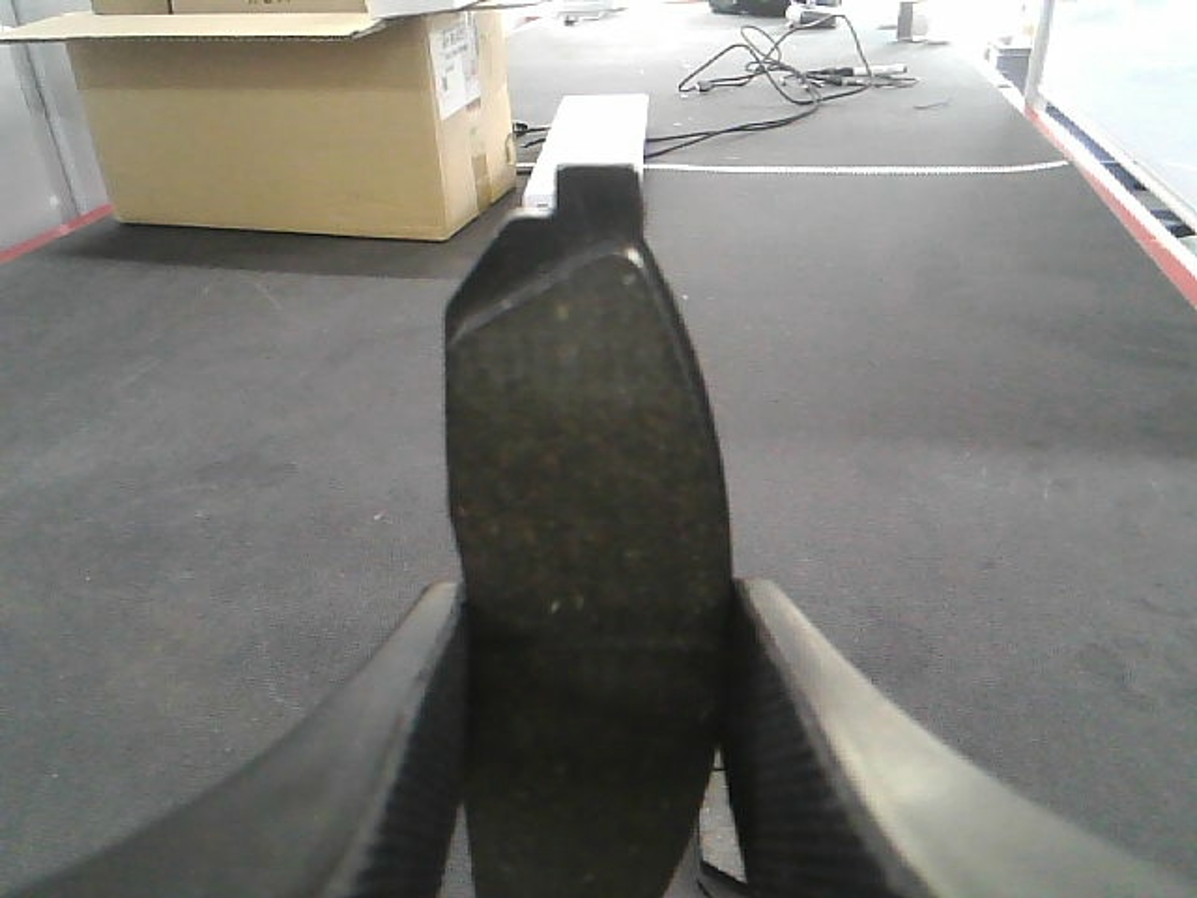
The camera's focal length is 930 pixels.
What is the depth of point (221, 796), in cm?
7.5
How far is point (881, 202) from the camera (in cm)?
115.3
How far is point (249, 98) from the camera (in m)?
1.059
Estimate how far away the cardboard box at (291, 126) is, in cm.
112.3
